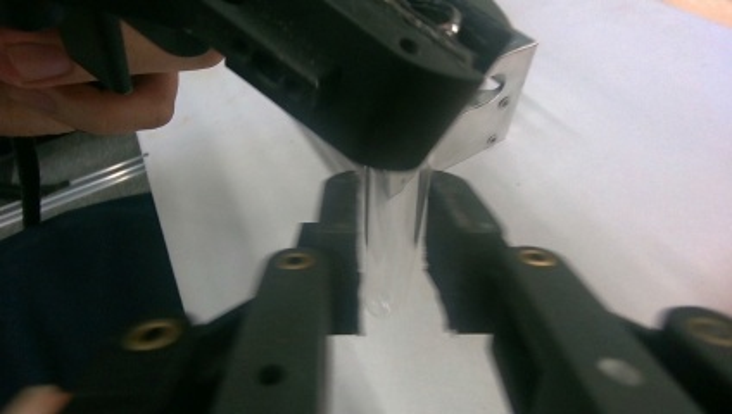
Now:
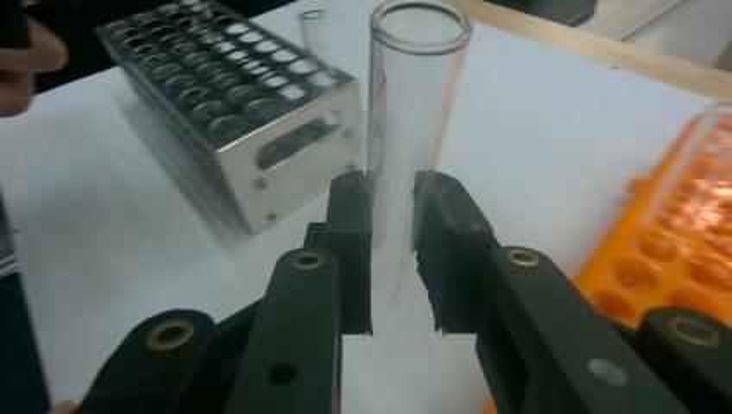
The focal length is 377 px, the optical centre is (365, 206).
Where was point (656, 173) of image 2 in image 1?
out of view
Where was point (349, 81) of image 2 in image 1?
[525, 44]
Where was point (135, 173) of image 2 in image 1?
[258, 112]
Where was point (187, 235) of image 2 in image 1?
[315, 185]
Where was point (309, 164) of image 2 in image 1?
[459, 130]
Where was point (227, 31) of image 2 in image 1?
out of view
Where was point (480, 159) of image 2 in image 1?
[641, 152]
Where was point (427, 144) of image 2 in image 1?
moved
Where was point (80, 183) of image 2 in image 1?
[204, 115]
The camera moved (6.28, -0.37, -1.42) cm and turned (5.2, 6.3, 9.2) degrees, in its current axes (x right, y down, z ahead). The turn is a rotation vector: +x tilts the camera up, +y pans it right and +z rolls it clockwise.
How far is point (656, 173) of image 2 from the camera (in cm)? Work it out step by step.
In image 1: out of view, so can't triangulate
Estimated depth ≈ 20.4 cm
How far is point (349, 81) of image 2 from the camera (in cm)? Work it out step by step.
In image 1: (525, 44)
Lens distortion: small
With the camera's turn undone = (525, 44) rotated by (-5.2, -6.3, -9.2) degrees = (451, 69)
Parallax in x = 451 - 349 = 102 px
Pixels from centre = 451 - 365 = 86 px
Depth = (focal length · move right - pixels from centre · move ahead) / parallax = (377 · 6.28 - 86 · (-1.42)) / 102 = (2367.56 - (-122.12)) / 102 = 2489.68 / 102 = 24.4 cm
